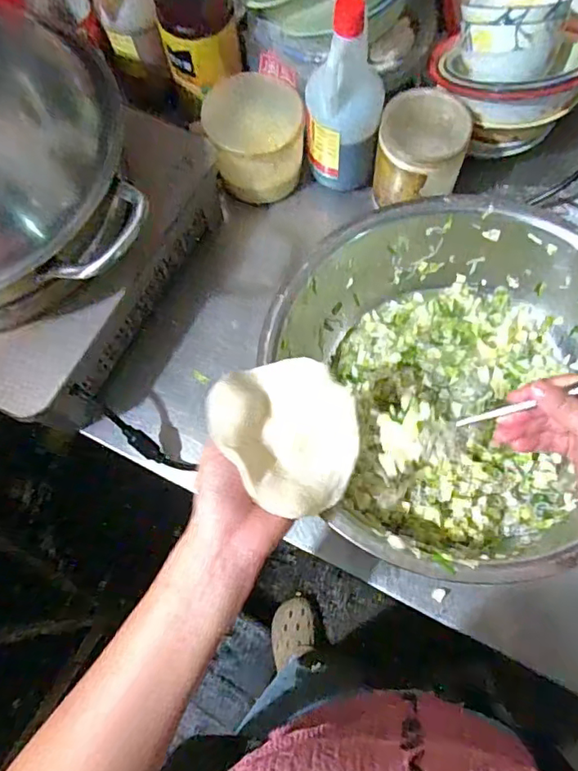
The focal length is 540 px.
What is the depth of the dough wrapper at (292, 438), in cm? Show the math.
Opposite edges: (287, 358), (286, 519)
Actual size ≈ 12.4 cm
Size in pixels = √((287 - 286)² + (519 - 358)²) = 161 px
Distance from the camera = focal length × actual size / size in pixels = 540 × 12.4 / 161 = 41.6 cm
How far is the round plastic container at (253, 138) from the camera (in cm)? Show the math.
Opposite edges: (253, 72), (253, 205)
Actual size ≈ 16.1 cm
Size in pixels = 205 - 72 = 133 px
Distance from the camera = focal length × actual size / size in pixels = 540 × 16.1 / 133 = 65.4 cm
